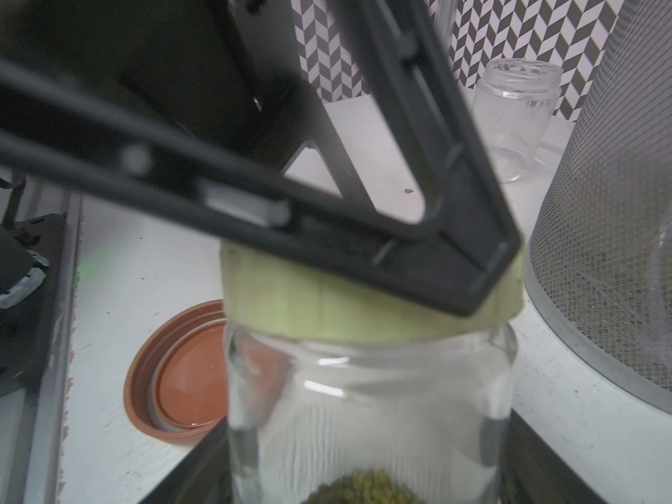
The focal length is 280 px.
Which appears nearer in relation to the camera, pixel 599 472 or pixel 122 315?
pixel 599 472

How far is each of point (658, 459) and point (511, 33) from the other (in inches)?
24.27

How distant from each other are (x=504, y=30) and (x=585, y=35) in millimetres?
138

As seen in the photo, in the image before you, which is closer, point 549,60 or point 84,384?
point 84,384

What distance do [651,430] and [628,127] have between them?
5.95 inches

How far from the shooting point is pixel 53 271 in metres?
0.23

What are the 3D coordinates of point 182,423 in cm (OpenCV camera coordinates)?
(-8.2, 8.6, 14.9)

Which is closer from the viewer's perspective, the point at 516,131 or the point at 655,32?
the point at 655,32

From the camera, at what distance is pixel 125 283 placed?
230 mm

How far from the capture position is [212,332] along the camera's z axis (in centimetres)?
18.8

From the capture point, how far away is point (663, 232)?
0.394 ft

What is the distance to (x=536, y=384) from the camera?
16.9 centimetres

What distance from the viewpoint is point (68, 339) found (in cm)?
19.5

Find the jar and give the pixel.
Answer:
[370, 414]

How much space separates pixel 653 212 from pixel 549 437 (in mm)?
116

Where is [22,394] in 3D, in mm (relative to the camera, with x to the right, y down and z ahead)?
(-189, 80, 170)

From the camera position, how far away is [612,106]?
0.14 meters

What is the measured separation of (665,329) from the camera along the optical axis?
12.9 centimetres
